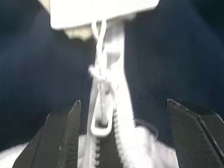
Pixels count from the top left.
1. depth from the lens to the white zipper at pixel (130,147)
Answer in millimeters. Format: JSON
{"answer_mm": 101}
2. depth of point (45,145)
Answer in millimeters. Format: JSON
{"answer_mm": 68}
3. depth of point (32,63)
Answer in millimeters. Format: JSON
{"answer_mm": 113}
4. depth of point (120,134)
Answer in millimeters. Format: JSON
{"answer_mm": 104}
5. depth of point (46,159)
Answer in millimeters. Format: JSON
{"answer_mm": 64}
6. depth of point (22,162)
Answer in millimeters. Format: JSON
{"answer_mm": 64}
